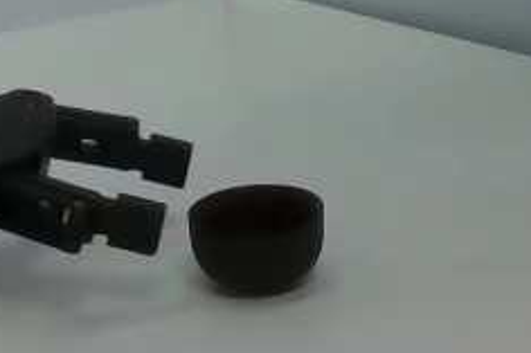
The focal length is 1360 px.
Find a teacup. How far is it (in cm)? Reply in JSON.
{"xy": [262, 237], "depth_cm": 49.0}
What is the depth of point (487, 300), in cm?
48.5
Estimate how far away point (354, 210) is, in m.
0.58
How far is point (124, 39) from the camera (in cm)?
91.1
